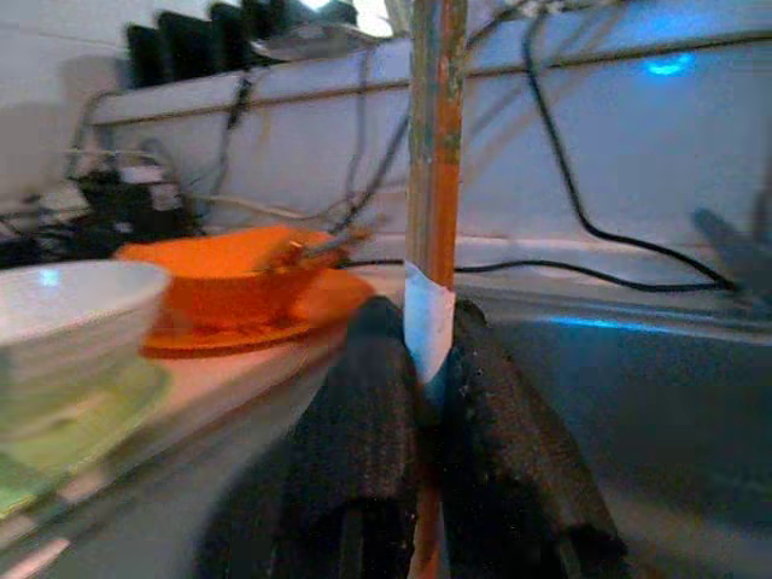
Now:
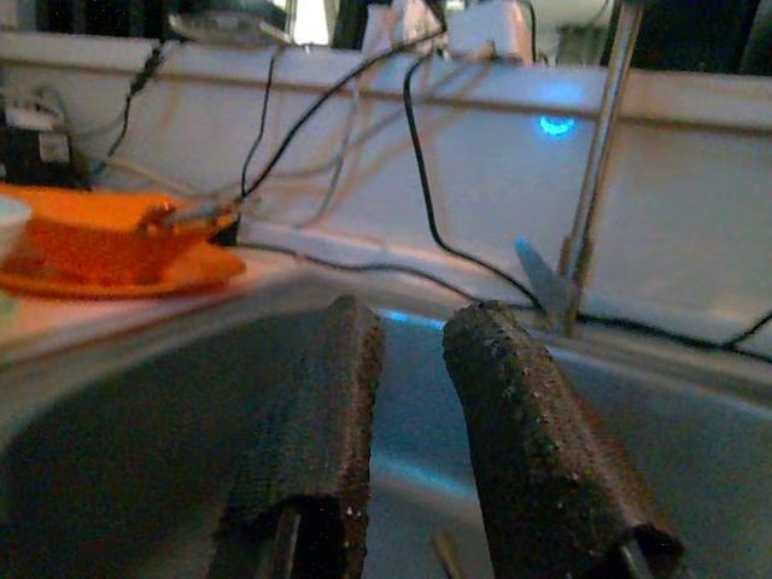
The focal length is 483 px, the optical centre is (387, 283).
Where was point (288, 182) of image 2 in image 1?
[401, 188]
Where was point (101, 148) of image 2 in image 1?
[207, 189]
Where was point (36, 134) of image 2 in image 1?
[148, 188]
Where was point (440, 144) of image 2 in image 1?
[569, 113]
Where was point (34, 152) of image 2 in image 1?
[148, 205]
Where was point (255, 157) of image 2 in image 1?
[359, 167]
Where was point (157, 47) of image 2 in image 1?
[243, 77]
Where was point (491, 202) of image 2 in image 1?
[643, 168]
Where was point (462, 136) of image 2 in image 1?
[595, 99]
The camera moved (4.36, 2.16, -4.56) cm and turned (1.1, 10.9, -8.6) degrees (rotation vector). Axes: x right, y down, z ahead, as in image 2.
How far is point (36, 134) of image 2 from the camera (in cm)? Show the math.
Same point in image 1: (148, 188)
Lens distortion: small
With the camera's turn undone = (148, 188) rotated by (-1.1, -10.9, 8.6) degrees = (41, 141)
Parallax in y = 141 - 134 = 7 px, too small to triangulate
Depth by eye ~ 63.8 cm
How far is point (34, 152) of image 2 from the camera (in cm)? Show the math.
Same point in image 1: (148, 205)
Lens distortion: small
With the camera's turn undone = (148, 205) rotated by (-1.1, -10.9, 8.6) degrees = (38, 159)
Parallax in y = 159 - 152 = 7 px, too small to triangulate
Depth by eye ~ 63.6 cm
